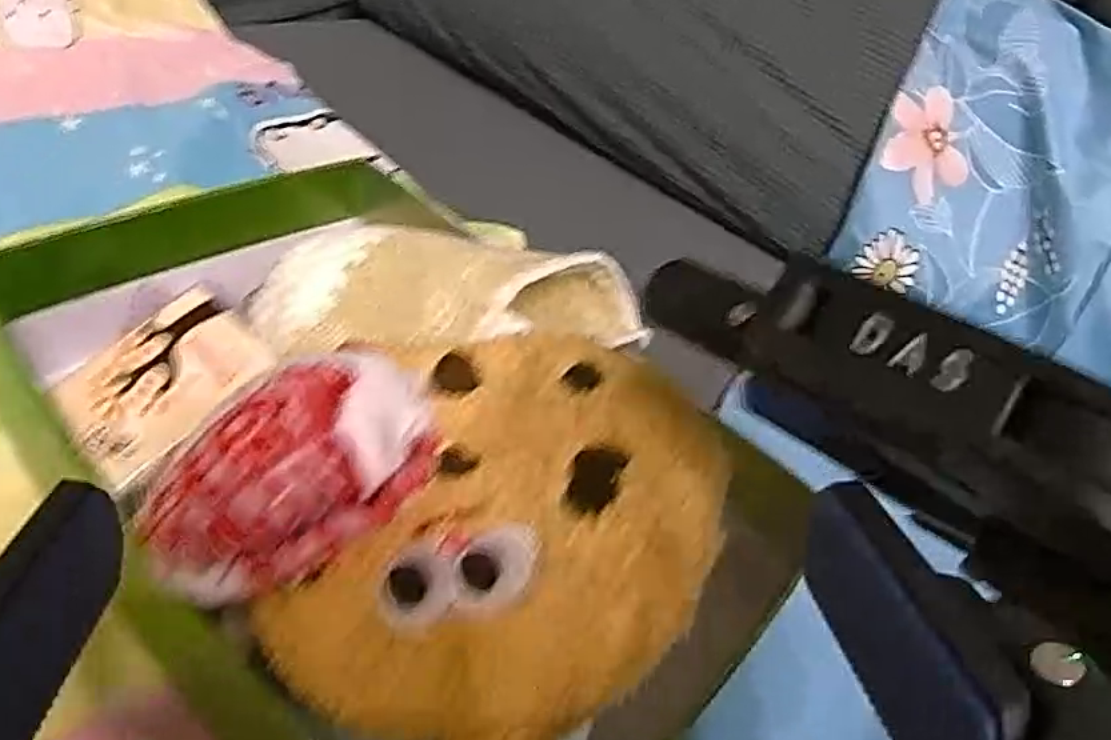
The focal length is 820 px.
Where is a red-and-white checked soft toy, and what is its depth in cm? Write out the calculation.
Position in the image: (270, 492)
Edge pixels: (234, 399), (342, 546)
Size in the image = sqrt((342 - 234)^2 + (546 - 399)^2) = 182 px
True size ≈ 3.9 cm
Depth = focal length * true size / size in the image = 820 * 3.9 / 182 = 17.6 cm
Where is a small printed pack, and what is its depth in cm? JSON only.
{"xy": [163, 372], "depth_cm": 24.3}
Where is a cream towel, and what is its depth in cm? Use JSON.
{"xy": [443, 279], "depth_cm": 26.7}
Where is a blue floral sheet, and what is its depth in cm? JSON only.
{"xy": [1070, 186], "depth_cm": 52.8}
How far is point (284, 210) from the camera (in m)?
0.369
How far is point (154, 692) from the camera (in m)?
0.219
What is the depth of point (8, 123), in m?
0.453
